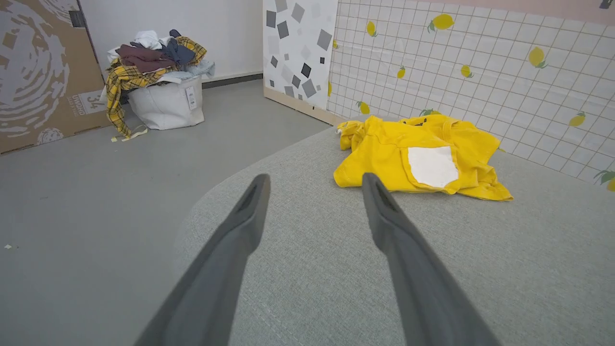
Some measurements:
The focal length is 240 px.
Prompt: Estimate depth: the spot at pixel x=316, y=106.
Response: 135.8 cm

Prompt: I need to know if the spot at pixel x=61, y=60 is closer than 50 cm to the camera. Reply YES or NO.
Response: NO

Prompt: Which has more distance from the camera: the spot at pixel x=156, y=199 or the spot at pixel x=470, y=323?
Response: The spot at pixel x=156, y=199

Prompt: How long would a straight line from the spot at pixel x=316, y=106 to the spot at pixel x=470, y=323 be?
Response: 135.9 cm

Prompt: Which is the more distant of the spot at pixel x=47, y=142 and the spot at pixel x=123, y=262?
Response: The spot at pixel x=47, y=142

Prompt: Quick sanity check: the spot at pixel x=413, y=37 more than 200 cm out from the camera? Reply YES or NO.
Response: NO

